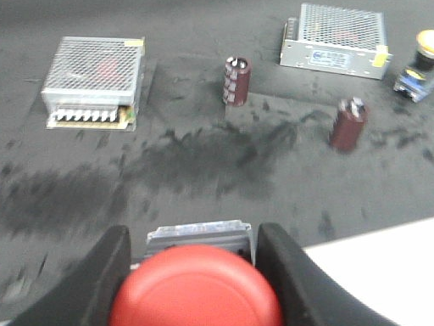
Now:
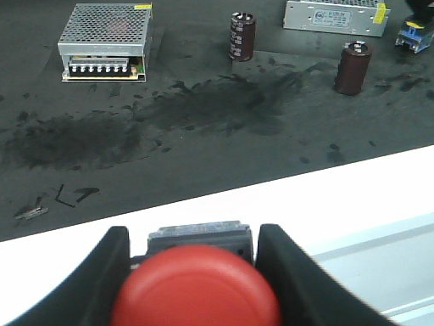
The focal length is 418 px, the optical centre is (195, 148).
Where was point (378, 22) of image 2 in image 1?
[378, 65]
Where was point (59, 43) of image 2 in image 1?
[45, 89]
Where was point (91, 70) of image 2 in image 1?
[77, 118]
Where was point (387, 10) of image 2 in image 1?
[388, 55]
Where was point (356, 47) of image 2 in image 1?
[353, 108]
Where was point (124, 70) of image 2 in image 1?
[112, 119]
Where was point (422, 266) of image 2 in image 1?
out of view
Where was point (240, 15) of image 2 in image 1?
[234, 61]
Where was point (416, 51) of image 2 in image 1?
[415, 99]
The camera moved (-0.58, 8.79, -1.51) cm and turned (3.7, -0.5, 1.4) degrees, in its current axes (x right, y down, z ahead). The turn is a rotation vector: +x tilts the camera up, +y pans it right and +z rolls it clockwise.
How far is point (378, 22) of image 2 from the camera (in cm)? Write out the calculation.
In image 1: (378, 65)
Lens distortion: small
Without the rotation = (378, 65) rotated by (-3.7, 0.5, -1.4) degrees = (379, 88)
Disparity in y = 88 - 22 = 66 px
Pixels from centre = 88 - 148 = -60 px
Depth = (focal length * move down - pixels from centre * move ahead) / disparity = (418 * 8.79 - (-60) * (-1.51)) / 66 = (3674.22 - 90.6) / 66 = 3583.62 / 66 = 54.3 cm
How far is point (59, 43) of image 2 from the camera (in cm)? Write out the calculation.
In image 1: (45, 89)
Lens distortion: small
Without the rotation = (45, 89) rotated by (-3.7, 0.5, -1.4) degrees = (49, 120)
Disparity in y = 120 - 43 = 77 px
Pixels from centre = 120 - 148 = -28 px
Depth = (focal length * move down - pixels from centre * move ahead) / disparity = (418 * 8.79 - (-28) * (-1.51)) / 77 = (3674.22 - 42.28) / 77 = 3631.94 / 77 = 47.2 cm
